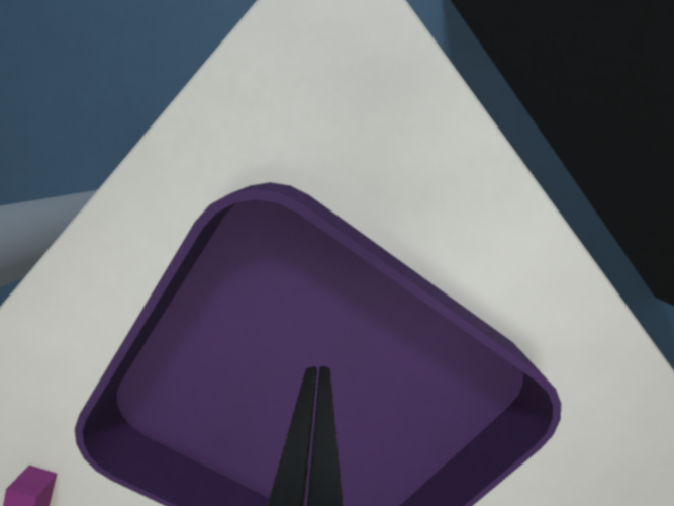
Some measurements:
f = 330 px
Kindly provide the distance between the block @ <27, 499> and the surface at <429, 154>.
=> It's about 38.8cm.
Judge whether the surface at <616, 59> lies more than 31cm away from the camera. Yes or no?
=> Yes
Camera distance of the block @ <27, 499>?
=> Roughly 25.2cm.
Say the depth of the tray @ <256, 350>.
=> Estimated at 23.1cm.
